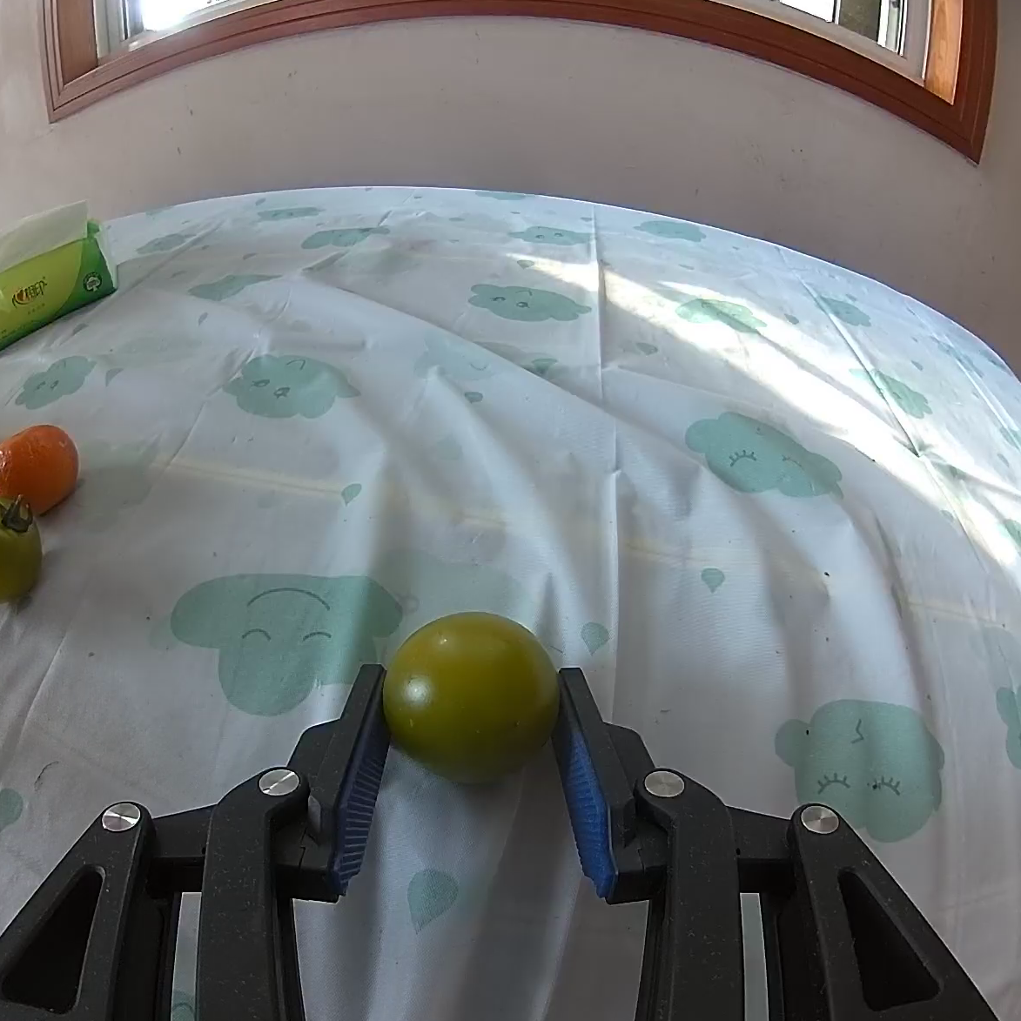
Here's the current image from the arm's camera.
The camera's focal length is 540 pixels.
What's the grasp width for the smooth green tomato? Use centimeters.
=> 3.5 centimeters
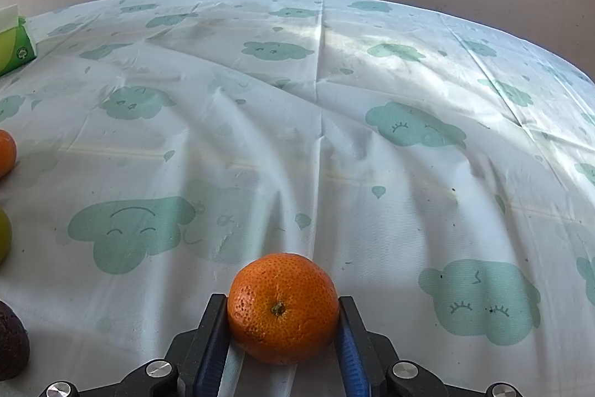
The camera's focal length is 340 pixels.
What's the grasp width for the orange? Use centimeters.
=> 3.7 centimeters
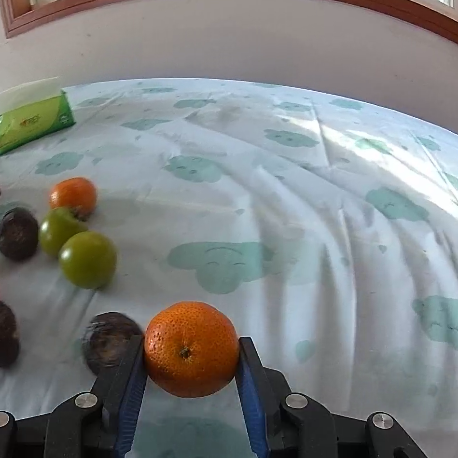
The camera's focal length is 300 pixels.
What's the grasp width for the tangerine? Use centimeters.
=> 3.6 centimeters
